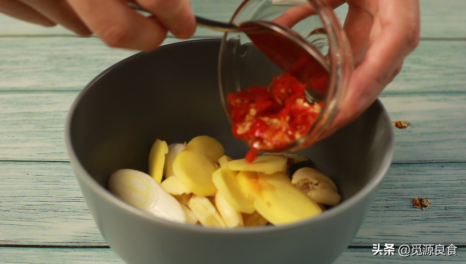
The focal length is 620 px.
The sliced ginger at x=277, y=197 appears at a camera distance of 33.7 cm.
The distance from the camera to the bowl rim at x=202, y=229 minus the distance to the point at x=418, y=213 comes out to -10.4 cm.
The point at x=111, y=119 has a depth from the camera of 37.7 cm.
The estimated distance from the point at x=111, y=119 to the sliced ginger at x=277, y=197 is 11.4 cm.
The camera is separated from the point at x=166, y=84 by 40.6 cm.
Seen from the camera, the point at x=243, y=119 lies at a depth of 35.7 cm.
